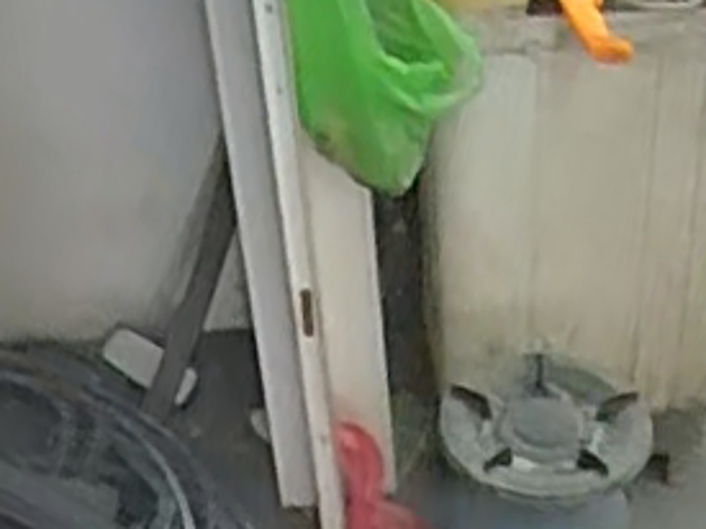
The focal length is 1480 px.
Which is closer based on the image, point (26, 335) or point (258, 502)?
point (258, 502)

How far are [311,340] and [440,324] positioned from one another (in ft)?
0.725

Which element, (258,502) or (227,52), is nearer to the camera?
(227,52)

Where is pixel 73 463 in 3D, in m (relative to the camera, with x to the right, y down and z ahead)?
(-0.363, 0.258, 1.928)

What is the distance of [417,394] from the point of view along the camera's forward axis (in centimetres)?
199.4

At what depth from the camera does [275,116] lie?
1.457 m

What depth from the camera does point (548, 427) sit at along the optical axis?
1551 millimetres

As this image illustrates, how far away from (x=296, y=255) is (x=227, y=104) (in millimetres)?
181

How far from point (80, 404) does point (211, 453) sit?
217 millimetres

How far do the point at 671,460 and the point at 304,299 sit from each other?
58.5cm

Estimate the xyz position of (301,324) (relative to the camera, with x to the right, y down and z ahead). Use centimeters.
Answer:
(-5.6, 6.6, 162.3)

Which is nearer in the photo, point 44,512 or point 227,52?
point 227,52

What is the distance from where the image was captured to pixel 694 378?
1771 mm

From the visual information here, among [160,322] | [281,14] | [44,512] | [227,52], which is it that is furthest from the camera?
[160,322]

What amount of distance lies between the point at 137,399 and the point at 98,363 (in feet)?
0.342

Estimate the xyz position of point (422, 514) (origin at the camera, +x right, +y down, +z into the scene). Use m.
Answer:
(0.082, 0.295, 1.758)

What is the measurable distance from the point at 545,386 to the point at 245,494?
0.490 meters

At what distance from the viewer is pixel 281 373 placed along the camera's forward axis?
5.798 feet

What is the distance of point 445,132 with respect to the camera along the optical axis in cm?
163.9

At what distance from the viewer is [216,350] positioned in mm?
2197

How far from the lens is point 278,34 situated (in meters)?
1.402

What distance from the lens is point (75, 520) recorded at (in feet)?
5.497

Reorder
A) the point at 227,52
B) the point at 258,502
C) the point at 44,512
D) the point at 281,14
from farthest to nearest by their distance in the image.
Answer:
the point at 258,502
the point at 44,512
the point at 227,52
the point at 281,14
